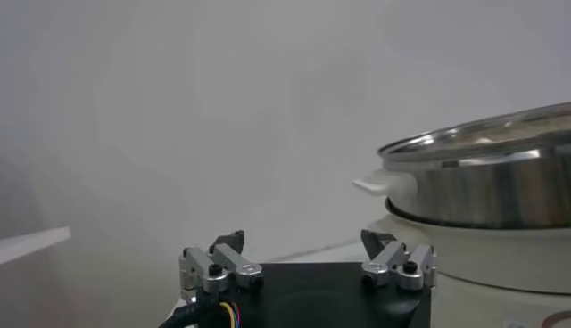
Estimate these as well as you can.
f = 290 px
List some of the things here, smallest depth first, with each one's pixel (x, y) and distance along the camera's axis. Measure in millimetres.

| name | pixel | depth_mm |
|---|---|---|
| stainless steel steamer pot | [511, 171] | 225 |
| white electric cooker | [492, 196] | 236 |

